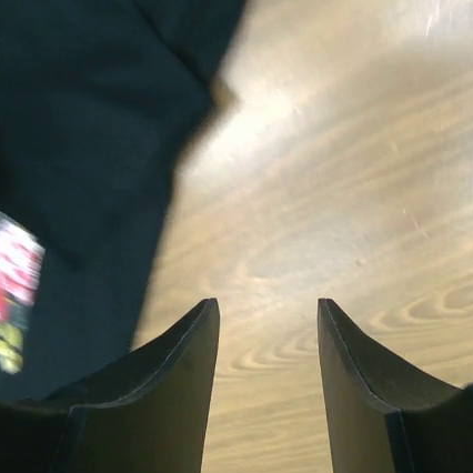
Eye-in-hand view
The TCP must translate sideways to align with the black cloth near 74,82, by 5.3 inches to the left.
The black cloth near 74,82 has a depth from the camera of 11.5 inches.
